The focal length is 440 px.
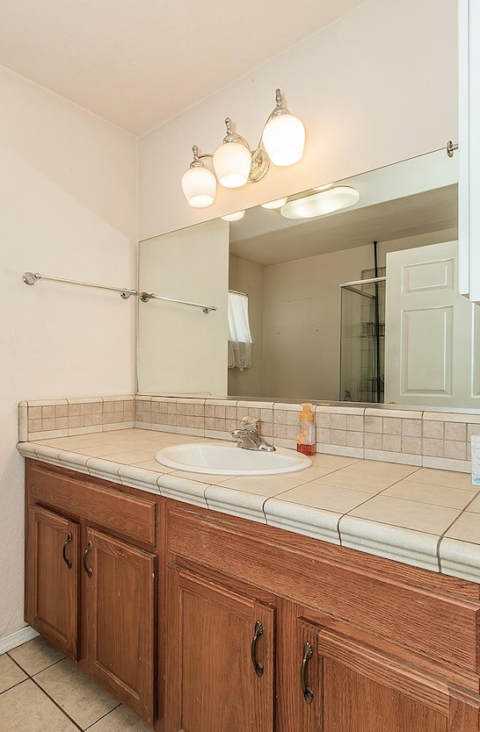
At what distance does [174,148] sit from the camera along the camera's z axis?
210cm

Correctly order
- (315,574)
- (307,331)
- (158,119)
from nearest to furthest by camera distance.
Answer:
(315,574) → (307,331) → (158,119)

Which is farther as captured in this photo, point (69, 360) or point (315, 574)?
point (69, 360)

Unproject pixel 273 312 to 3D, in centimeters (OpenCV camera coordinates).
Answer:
(13, -21, 174)

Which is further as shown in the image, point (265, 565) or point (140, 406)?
point (140, 406)

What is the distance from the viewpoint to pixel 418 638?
0.73 metres

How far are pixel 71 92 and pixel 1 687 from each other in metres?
2.35

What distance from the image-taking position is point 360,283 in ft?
4.95

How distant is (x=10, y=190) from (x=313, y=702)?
1967mm

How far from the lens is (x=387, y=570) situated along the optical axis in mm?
778

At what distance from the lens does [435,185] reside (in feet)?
4.38

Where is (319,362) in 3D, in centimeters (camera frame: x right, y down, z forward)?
(29, -1, 161)

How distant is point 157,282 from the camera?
219 cm

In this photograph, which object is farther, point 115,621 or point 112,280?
point 112,280

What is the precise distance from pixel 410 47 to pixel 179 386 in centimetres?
152

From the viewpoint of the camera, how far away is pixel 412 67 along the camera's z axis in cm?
137

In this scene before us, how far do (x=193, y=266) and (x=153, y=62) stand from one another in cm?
78

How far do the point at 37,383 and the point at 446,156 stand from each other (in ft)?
5.56

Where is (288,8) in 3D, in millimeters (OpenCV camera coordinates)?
(163, -1192, 1505)

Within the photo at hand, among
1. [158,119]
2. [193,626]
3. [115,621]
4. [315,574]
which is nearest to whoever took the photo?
[315,574]

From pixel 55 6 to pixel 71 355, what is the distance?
1.23 metres

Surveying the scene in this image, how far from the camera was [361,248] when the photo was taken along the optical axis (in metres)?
1.50

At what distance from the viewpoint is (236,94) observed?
72.7 inches
